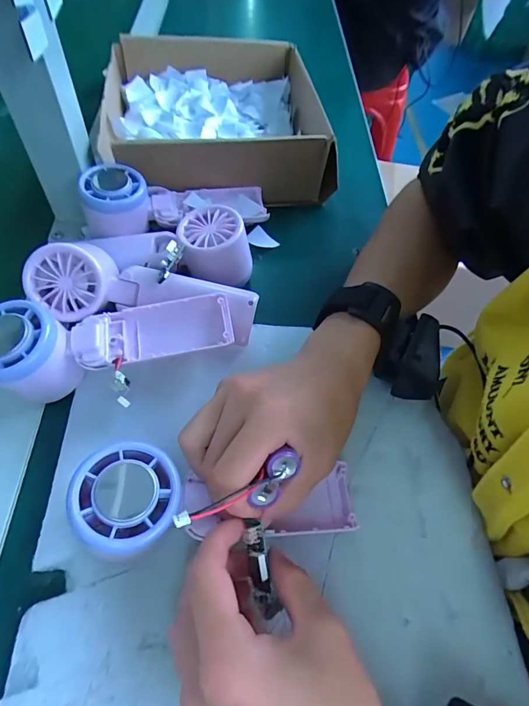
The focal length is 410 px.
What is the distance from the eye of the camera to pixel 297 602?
0.189 meters

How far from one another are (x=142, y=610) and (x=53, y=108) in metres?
0.349

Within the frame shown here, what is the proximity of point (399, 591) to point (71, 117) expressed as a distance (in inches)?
16.58

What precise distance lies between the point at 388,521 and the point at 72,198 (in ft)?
1.211

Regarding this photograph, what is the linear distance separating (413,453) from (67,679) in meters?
0.243

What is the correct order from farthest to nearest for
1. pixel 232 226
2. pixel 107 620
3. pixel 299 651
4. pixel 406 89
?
pixel 406 89 > pixel 232 226 > pixel 107 620 > pixel 299 651

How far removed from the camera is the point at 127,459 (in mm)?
220

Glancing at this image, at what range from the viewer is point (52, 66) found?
0.963 ft

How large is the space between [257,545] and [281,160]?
339mm

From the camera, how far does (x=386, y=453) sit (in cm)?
28.9

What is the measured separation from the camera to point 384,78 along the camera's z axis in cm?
132.3

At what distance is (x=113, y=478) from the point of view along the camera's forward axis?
21.3cm

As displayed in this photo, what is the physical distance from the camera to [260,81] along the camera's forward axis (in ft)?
1.593

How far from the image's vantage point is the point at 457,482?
0.936 ft

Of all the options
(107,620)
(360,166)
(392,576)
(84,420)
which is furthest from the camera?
(360,166)

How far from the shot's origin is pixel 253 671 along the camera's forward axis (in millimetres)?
158

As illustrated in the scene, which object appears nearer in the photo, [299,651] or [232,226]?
[299,651]

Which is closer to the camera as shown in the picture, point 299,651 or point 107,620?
point 299,651

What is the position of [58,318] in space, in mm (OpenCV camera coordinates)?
(-147, -24, 292)

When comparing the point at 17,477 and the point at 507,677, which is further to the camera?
the point at 17,477

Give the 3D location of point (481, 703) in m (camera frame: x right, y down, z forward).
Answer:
(0.117, 0.188, 0.217)

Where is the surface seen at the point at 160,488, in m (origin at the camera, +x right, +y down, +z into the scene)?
(-0.055, 0.073, 0.217)

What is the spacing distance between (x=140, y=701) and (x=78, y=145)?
0.391 meters
